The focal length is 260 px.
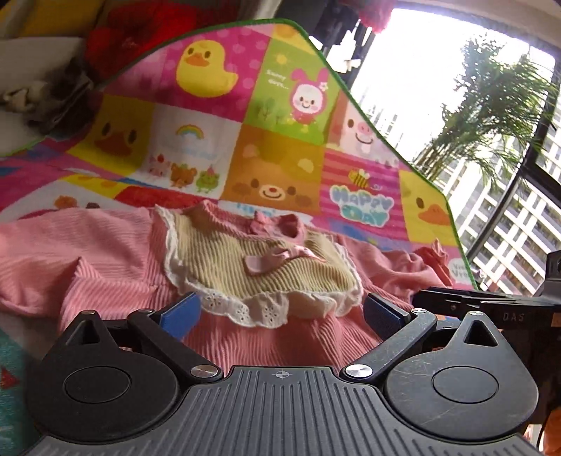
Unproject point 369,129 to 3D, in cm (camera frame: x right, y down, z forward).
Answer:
(21.4, -24.9, 58.1)

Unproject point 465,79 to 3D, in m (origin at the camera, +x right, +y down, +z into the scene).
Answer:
(1.415, -1.178, 1.392)

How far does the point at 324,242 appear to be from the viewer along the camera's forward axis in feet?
1.063

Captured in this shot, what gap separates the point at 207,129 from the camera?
0.473 metres

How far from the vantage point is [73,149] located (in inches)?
16.87

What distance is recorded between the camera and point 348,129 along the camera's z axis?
568mm

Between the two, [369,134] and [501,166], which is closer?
[369,134]

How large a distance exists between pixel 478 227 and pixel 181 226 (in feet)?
7.043

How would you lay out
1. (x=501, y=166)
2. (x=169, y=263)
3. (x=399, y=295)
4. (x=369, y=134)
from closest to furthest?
(x=169, y=263) → (x=399, y=295) → (x=369, y=134) → (x=501, y=166)

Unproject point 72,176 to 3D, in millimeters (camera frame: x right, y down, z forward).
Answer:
(-278, -73, 262)

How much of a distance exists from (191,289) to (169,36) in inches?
34.79

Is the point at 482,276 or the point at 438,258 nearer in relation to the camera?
the point at 438,258

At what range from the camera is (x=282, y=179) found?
21.27 inches

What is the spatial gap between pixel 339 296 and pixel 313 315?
41 mm

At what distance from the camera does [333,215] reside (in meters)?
0.505

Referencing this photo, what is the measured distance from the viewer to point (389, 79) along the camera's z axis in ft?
7.259

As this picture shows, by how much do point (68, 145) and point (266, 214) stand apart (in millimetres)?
504

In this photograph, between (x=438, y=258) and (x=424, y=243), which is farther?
(x=424, y=243)

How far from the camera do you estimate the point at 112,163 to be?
454 mm

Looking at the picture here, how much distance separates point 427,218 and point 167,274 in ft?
1.827

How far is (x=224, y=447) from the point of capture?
3.7cm

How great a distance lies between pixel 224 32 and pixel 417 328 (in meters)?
0.550

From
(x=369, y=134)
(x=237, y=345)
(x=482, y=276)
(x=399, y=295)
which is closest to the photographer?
(x=237, y=345)
